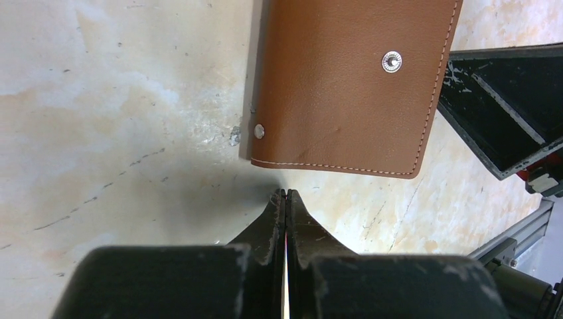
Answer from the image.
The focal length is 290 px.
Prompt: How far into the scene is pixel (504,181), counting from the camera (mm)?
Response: ~367 millimetres

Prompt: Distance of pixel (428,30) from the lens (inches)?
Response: ~4.7 inches

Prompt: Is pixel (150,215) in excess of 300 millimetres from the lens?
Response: no

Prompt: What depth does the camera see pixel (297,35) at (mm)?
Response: ~116 millimetres

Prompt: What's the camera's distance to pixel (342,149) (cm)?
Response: ~12.9 centimetres

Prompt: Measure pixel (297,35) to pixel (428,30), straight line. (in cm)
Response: ~5.6 centimetres

